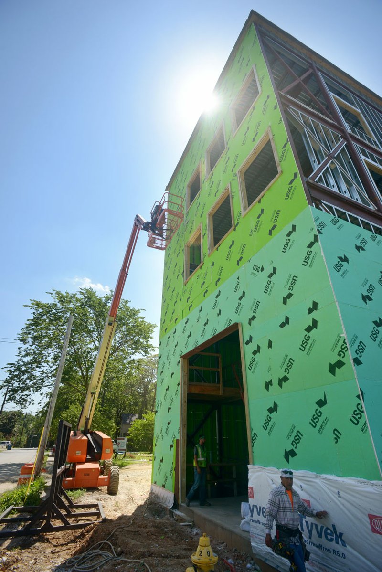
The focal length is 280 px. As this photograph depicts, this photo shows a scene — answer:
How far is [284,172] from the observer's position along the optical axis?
657 centimetres

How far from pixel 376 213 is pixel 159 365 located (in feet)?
33.6

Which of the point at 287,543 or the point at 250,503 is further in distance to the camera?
the point at 250,503

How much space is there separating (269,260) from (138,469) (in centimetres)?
1846

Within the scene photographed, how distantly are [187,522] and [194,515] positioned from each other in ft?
0.82

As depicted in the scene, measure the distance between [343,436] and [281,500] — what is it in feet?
4.12

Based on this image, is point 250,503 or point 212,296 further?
point 212,296

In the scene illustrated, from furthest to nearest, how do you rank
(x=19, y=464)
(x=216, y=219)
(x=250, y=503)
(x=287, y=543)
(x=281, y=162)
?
(x=19, y=464)
(x=216, y=219)
(x=281, y=162)
(x=250, y=503)
(x=287, y=543)

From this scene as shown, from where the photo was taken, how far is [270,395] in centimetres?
559

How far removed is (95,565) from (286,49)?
1543 centimetres

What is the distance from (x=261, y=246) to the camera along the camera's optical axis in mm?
6871

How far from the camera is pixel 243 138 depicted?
9172 millimetres

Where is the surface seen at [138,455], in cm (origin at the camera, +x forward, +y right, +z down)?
(2872, -543, 1759)

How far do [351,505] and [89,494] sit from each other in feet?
32.0

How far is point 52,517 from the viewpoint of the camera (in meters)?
6.44

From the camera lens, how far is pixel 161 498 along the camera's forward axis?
9570 millimetres

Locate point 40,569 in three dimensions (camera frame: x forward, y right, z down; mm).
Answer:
(4832, -2626, 4955)

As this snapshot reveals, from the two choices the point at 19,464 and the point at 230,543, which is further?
the point at 19,464

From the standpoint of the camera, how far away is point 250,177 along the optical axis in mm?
11680

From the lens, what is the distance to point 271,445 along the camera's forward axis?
5293 mm

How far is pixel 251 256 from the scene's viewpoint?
7227mm

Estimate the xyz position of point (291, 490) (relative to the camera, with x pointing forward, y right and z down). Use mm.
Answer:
(3842, 1404, 2844)

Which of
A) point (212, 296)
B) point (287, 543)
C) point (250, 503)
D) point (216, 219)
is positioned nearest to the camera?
point (287, 543)
